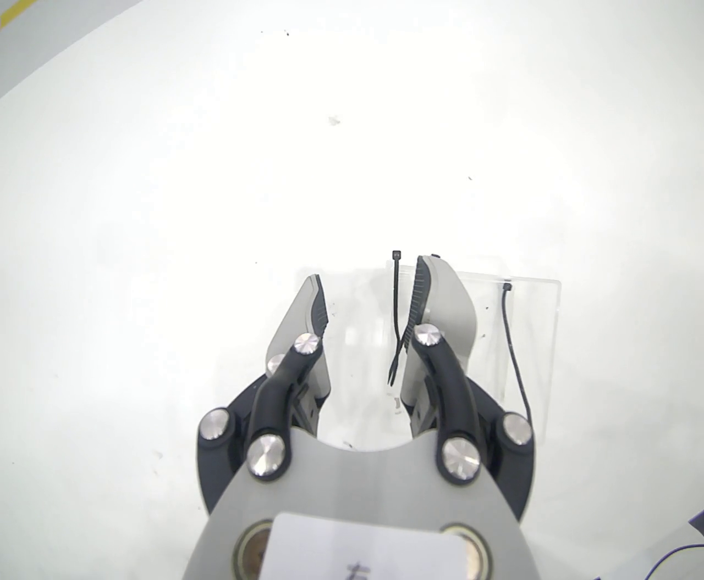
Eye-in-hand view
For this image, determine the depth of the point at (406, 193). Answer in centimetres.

18.8cm

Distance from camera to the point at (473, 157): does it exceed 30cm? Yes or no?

no

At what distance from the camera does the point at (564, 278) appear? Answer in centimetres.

18.4cm

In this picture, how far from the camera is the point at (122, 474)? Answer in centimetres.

18.9cm

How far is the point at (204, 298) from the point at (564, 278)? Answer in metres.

0.258m

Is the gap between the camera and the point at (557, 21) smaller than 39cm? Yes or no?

yes

